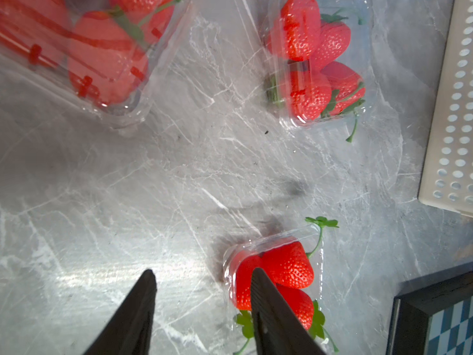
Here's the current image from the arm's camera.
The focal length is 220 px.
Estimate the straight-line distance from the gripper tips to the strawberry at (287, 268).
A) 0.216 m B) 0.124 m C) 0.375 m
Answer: B
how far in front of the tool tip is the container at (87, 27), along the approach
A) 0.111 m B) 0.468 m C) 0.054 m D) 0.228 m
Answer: C
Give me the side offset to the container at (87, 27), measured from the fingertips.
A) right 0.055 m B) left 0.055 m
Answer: B
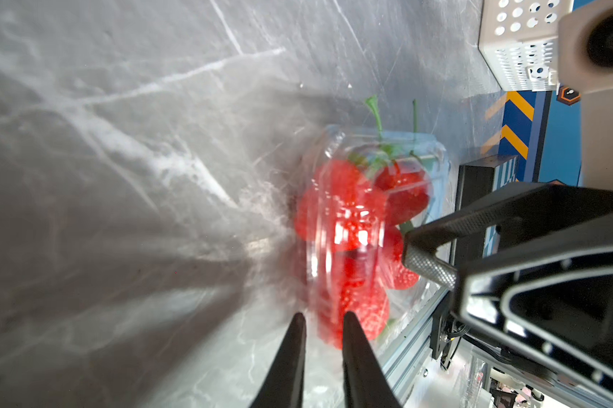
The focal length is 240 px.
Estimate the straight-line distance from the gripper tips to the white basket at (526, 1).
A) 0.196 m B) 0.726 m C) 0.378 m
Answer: C
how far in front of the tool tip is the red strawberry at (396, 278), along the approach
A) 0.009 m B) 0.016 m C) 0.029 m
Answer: C
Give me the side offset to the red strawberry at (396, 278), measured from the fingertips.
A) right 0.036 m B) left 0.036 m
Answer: A
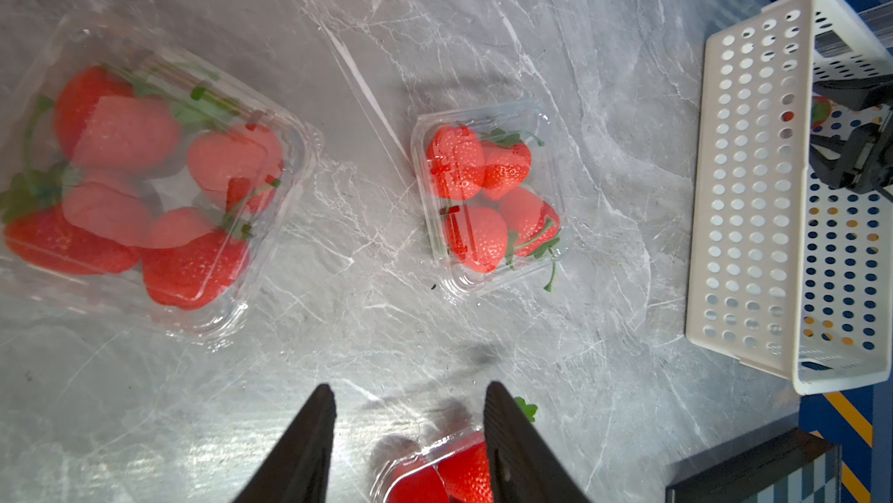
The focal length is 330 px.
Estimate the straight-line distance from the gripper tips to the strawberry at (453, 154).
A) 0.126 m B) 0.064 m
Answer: A
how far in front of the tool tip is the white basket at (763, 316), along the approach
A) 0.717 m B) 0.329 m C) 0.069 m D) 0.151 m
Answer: D
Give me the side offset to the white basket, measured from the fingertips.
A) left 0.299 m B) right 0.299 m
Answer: B
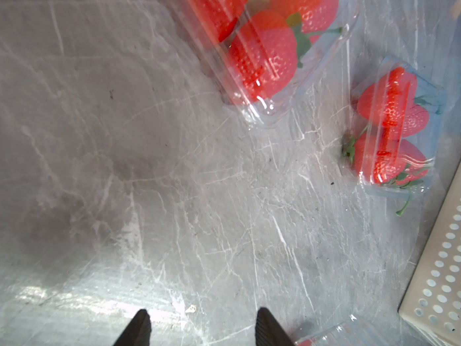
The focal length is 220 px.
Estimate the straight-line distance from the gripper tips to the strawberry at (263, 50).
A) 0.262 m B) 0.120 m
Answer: B
